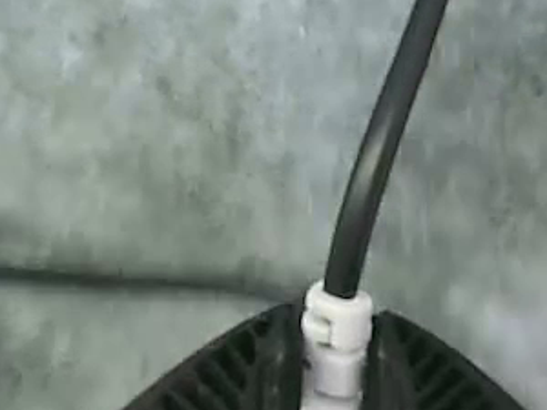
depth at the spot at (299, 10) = 13cm
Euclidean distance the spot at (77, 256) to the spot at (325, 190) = 5cm
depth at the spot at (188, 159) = 14cm
